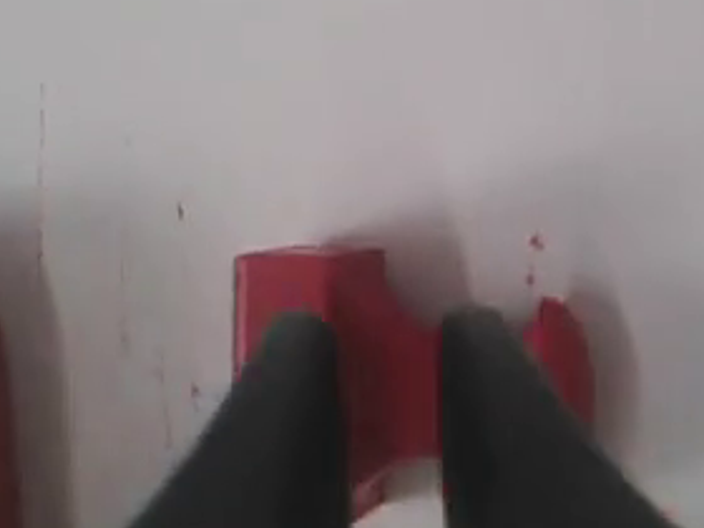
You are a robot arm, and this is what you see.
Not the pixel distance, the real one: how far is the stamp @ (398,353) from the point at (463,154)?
3.3 centimetres
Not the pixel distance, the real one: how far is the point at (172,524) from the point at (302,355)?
2.7 centimetres
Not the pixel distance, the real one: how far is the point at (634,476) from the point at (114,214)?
10.7 centimetres
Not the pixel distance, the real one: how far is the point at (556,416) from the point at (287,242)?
12.1 centimetres
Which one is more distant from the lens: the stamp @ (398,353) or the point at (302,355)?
The stamp @ (398,353)
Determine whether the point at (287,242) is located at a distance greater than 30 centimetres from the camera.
No
